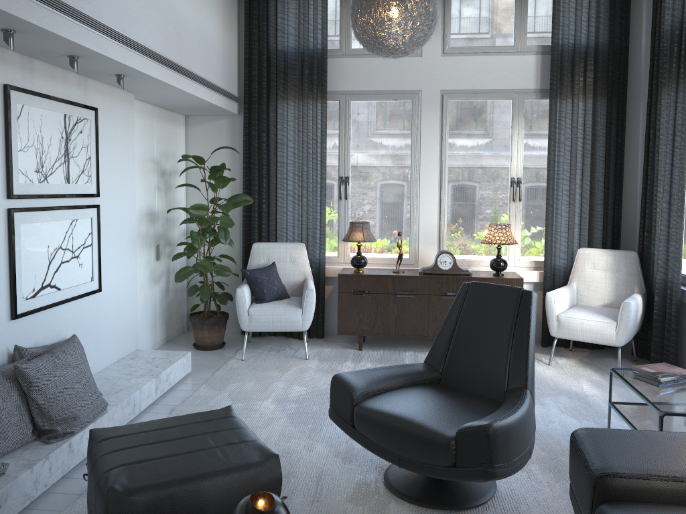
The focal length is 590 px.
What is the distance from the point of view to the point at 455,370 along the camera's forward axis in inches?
109

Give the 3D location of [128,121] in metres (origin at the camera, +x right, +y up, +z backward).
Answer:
(-1.41, 0.74, -3.91)

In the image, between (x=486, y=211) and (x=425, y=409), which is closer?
(x=425, y=409)

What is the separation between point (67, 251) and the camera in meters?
3.20

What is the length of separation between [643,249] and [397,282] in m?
1.87

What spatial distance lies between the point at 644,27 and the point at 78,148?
4.24 meters

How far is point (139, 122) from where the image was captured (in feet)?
14.1

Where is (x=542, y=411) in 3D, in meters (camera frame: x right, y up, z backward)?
(1.14, -1.02, -3.38)

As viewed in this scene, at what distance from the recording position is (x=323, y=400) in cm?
352

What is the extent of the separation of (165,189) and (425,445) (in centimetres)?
328

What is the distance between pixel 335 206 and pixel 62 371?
9.17 ft

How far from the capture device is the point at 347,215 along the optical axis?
5037 mm

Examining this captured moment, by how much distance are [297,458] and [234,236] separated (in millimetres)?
2707

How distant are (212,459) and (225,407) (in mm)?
450

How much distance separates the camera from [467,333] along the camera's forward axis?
2.79 m

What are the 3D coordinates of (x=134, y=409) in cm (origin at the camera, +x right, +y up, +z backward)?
(-113, -95, -321)

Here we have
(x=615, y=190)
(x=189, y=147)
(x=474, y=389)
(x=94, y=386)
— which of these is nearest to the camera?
(x=474, y=389)

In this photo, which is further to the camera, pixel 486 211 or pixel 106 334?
pixel 486 211

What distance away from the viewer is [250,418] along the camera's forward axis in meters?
3.25

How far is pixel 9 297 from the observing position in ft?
9.06

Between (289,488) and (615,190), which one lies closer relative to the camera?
(289,488)

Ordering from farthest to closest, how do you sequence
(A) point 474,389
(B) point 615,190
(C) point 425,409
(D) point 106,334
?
(B) point 615,190 > (D) point 106,334 > (A) point 474,389 > (C) point 425,409

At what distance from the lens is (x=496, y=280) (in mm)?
4458
